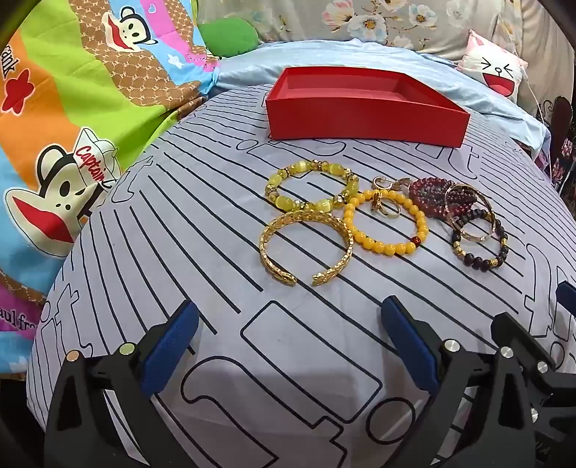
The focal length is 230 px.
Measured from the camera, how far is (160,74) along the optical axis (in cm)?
37.5

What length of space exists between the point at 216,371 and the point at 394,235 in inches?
5.55

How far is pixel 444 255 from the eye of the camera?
0.427 ft

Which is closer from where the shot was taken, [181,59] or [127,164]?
[127,164]

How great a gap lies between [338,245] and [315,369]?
79 millimetres

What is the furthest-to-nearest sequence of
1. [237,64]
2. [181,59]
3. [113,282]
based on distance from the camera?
[237,64]
[181,59]
[113,282]

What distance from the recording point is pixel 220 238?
15.9cm

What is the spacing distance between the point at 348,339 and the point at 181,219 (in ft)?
0.505

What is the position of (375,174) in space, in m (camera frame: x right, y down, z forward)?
(0.079, -0.053, 0.190)

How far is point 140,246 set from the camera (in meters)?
0.161

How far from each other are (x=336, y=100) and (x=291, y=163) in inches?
3.18

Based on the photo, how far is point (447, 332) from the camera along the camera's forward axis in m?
0.097

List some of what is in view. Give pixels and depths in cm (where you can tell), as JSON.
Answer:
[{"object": "sheet", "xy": [214, 223], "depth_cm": 17.0}, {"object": "dark red bead strand", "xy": [432, 199]}, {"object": "pale yellow bead bracelet", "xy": [284, 178]}, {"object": "orange-yellow bead bracelet", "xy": [421, 219]}, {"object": "empty red box", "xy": [365, 121], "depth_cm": 21.0}, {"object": "gold cuff", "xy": [267, 248], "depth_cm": 15.0}]

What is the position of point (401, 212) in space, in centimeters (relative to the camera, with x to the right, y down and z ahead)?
(8.8, -1.7, 16.0)

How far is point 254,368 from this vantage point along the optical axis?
0.330ft

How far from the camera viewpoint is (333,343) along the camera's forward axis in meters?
0.106

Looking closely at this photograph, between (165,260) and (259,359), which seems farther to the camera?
(165,260)

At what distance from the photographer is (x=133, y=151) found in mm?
318
